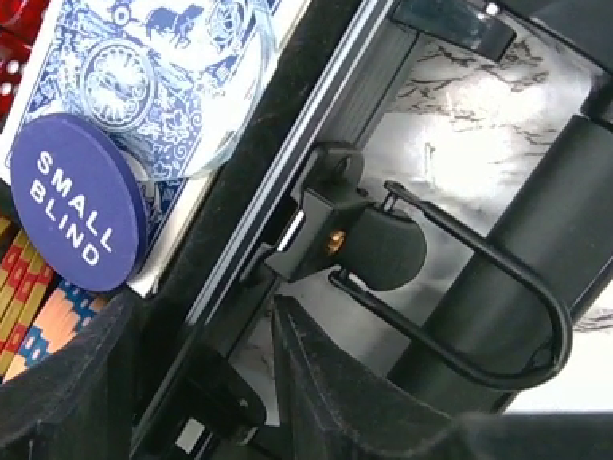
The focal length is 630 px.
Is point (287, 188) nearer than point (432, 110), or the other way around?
point (287, 188)

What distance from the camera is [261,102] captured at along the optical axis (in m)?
0.13

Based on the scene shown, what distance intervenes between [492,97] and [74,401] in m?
0.12

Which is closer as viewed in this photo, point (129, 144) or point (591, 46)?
point (591, 46)

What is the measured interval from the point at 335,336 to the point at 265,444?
1.52 inches

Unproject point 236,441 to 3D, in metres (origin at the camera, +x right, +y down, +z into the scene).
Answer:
(-0.016, 0.048, 0.140)

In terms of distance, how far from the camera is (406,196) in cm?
13.6

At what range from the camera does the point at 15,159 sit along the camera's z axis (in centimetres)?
15.8

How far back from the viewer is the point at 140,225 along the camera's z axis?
145 mm

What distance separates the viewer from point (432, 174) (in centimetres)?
15.7

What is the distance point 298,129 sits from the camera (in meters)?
0.11

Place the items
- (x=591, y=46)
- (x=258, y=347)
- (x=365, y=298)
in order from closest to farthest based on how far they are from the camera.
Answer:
1. (x=591, y=46)
2. (x=365, y=298)
3. (x=258, y=347)

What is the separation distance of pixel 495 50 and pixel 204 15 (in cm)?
6.4

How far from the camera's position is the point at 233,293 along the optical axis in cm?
12.7

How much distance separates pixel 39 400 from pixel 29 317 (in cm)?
8.7

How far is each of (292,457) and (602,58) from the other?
0.09 metres

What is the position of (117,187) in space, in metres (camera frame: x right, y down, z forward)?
(-0.044, -0.010, 0.143)

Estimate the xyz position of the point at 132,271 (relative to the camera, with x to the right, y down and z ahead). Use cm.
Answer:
(-4.3, 1.0, 15.2)

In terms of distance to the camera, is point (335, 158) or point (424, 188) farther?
point (424, 188)

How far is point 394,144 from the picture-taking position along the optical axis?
0.524 ft

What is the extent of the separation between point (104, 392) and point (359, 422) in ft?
0.15

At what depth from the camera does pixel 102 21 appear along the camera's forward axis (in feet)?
0.49

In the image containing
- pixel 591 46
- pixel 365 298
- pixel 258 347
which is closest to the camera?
pixel 591 46
